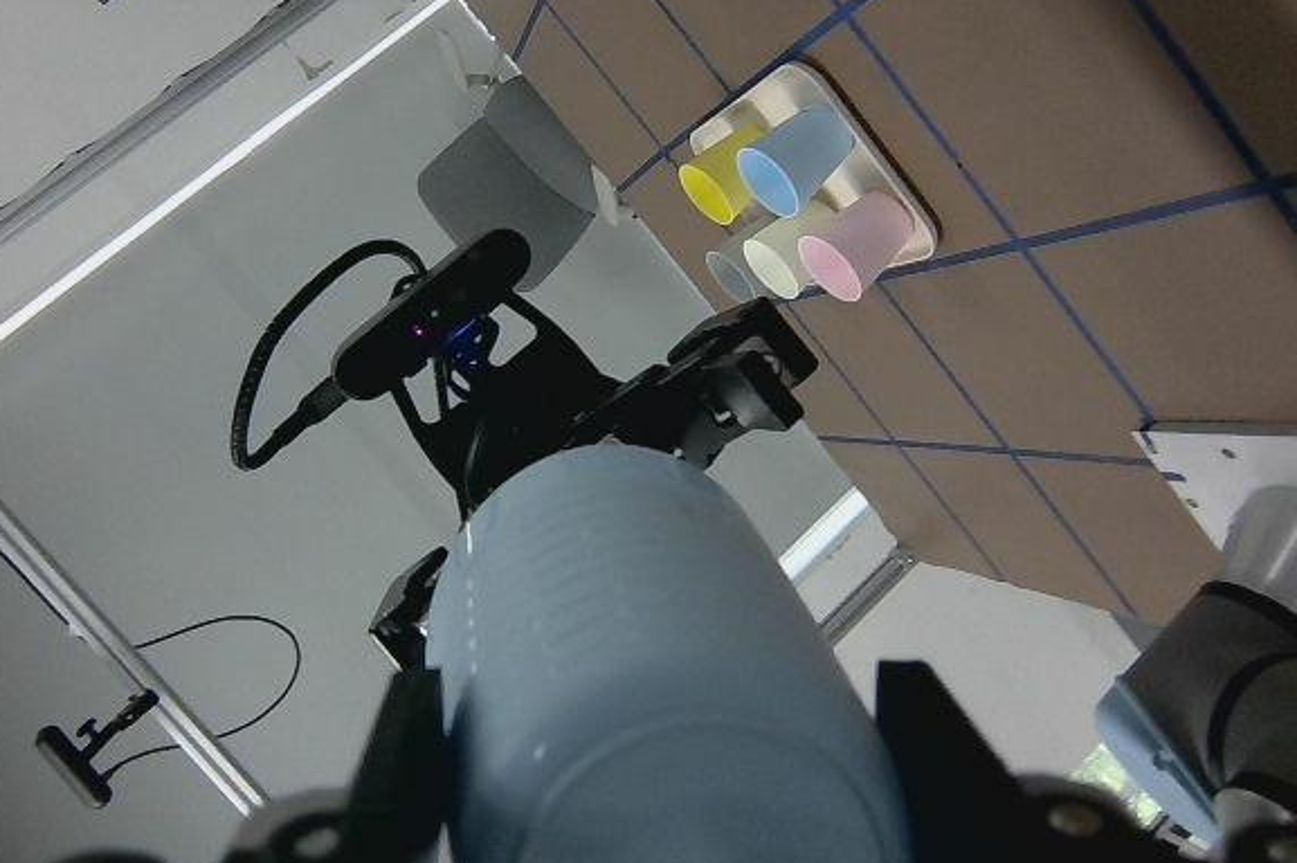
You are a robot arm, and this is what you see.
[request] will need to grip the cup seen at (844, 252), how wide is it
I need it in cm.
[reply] about 6.2 cm
